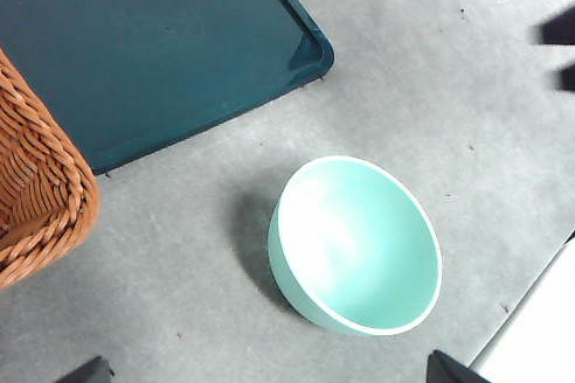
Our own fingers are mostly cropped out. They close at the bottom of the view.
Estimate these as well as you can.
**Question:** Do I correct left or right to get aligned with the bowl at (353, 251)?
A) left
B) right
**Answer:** B)

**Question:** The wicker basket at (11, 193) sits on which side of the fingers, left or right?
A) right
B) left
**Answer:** B)

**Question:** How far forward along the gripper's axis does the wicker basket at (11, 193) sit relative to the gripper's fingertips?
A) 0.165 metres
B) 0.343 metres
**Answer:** A)

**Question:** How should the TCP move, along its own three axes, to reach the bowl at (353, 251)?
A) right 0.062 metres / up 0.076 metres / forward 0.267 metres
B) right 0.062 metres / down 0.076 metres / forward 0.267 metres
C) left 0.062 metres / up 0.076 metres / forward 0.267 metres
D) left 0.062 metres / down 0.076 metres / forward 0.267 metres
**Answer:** B)

